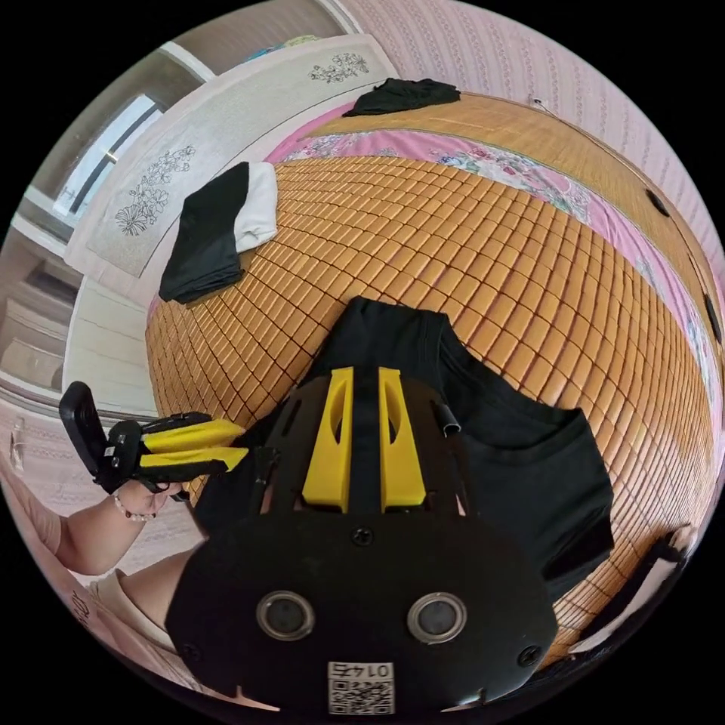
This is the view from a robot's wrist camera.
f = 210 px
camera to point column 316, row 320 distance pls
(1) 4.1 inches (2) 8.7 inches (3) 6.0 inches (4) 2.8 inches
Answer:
(2) 8.7 inches
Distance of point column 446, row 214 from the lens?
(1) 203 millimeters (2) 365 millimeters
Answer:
(1) 203 millimeters
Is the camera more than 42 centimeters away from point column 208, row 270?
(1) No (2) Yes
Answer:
(1) No
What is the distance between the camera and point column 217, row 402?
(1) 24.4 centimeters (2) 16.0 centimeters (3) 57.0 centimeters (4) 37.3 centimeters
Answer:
(1) 24.4 centimeters
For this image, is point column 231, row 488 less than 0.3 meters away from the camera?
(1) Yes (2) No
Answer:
(1) Yes
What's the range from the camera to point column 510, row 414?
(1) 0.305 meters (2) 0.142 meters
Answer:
(2) 0.142 meters
